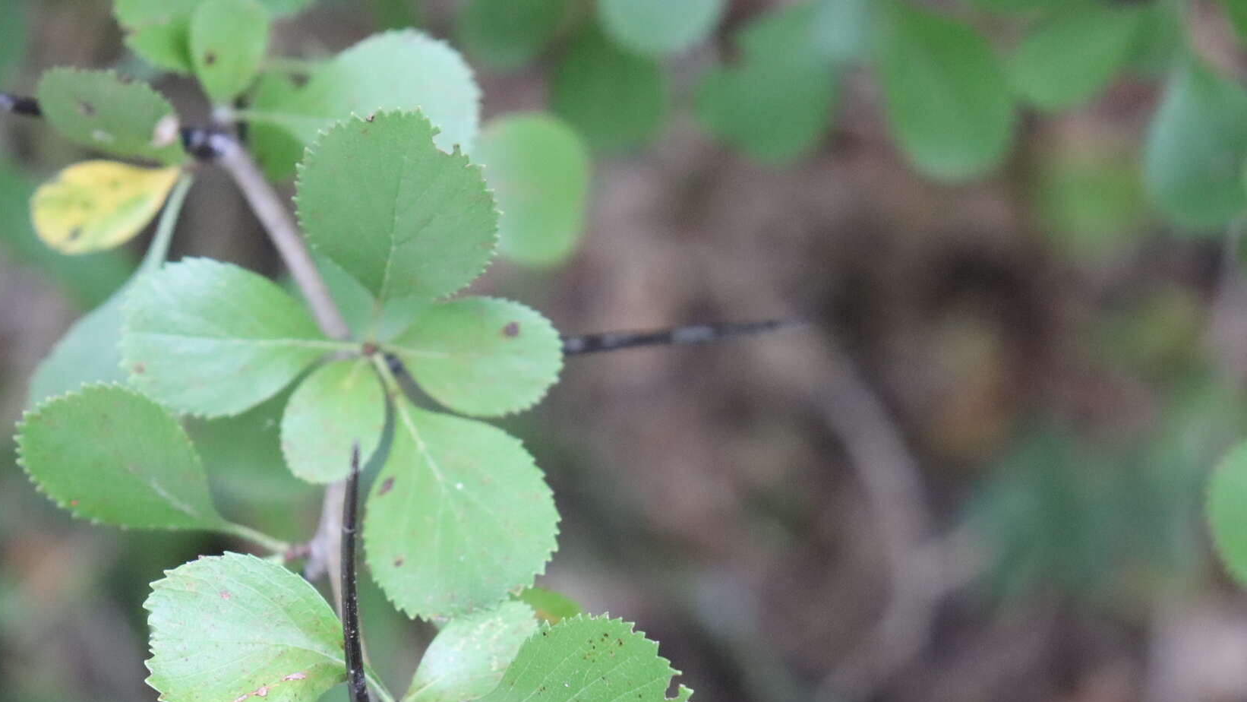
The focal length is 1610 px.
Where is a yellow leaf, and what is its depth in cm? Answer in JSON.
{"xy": [98, 204], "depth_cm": 24.0}
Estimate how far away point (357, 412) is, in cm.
21.7
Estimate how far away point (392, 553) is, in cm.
20.9
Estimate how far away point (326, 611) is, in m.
0.197
